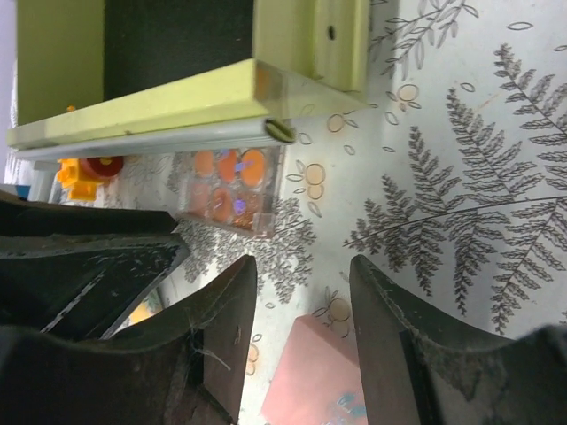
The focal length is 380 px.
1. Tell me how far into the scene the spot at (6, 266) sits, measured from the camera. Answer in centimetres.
~16.6 centimetres
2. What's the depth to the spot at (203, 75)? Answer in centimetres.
~10.7 centimetres
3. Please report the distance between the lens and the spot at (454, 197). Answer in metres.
~0.129 metres
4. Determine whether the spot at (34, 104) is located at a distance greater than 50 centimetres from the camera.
No
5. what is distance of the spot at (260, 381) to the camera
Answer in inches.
~7.4 inches
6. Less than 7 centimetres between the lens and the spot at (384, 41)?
No
